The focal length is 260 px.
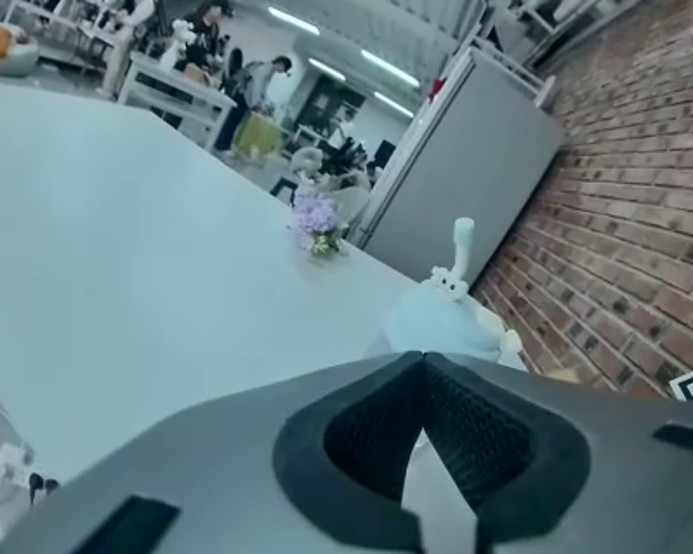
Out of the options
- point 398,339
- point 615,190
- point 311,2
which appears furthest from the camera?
point 311,2

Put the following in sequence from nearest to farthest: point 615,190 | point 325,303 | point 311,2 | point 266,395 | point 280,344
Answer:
point 266,395
point 280,344
point 325,303
point 615,190
point 311,2

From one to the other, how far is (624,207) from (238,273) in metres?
0.911

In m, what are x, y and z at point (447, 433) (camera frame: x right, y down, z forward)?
(0.036, 0.063, 0.095)

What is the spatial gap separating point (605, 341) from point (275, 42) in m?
5.646

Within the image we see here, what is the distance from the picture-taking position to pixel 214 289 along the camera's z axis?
31.3cm

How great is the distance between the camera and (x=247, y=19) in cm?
348.0

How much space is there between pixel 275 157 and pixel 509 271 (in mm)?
3548

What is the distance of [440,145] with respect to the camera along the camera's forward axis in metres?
0.869

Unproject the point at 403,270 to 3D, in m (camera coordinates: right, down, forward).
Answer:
(0.239, -0.026, 1.099)

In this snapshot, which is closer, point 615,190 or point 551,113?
point 615,190

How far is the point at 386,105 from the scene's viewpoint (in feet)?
11.818

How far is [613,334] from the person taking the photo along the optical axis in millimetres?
400

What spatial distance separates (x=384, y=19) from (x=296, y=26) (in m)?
1.799

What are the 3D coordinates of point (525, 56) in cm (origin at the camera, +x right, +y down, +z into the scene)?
(149.1, -193.6, 142.8)

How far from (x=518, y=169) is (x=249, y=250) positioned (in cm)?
100.8

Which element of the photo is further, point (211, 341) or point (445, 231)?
point (445, 231)

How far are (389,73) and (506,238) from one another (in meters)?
3.871

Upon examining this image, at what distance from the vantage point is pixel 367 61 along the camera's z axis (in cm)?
340.9

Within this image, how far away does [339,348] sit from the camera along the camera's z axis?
0.327 metres

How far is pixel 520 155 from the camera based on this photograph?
2.668ft

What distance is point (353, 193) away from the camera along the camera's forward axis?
1.261 meters

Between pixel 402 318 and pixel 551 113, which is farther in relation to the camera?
pixel 551 113
